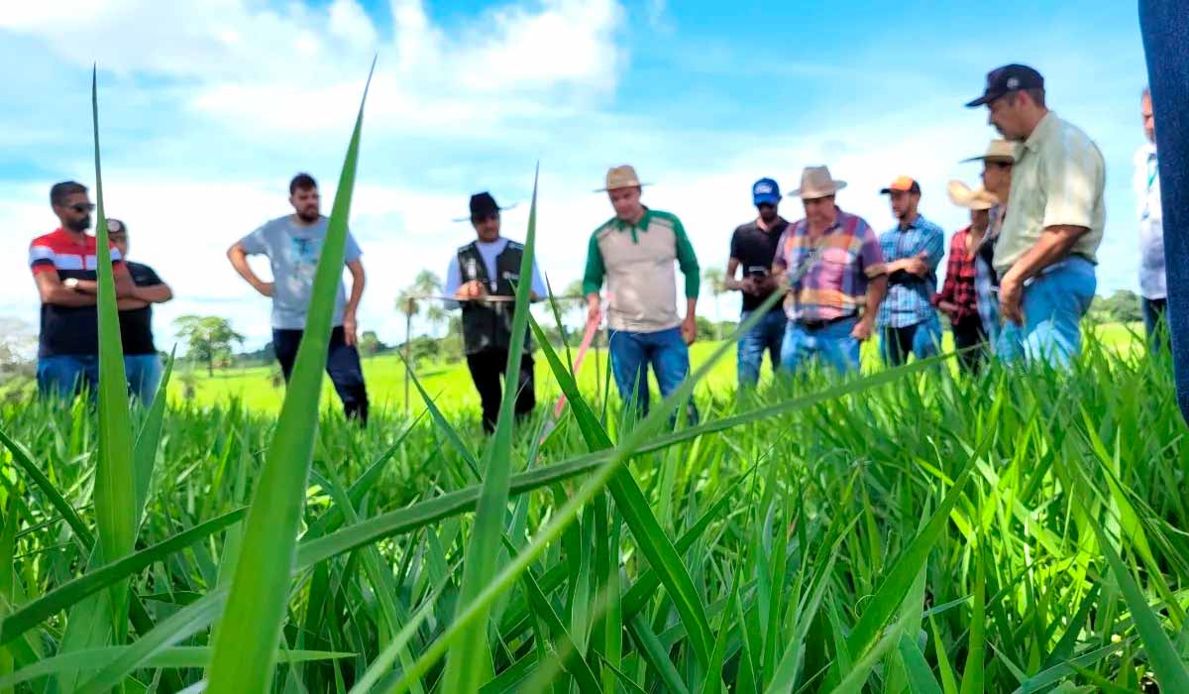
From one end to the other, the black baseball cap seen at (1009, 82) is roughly 0.3 meters.
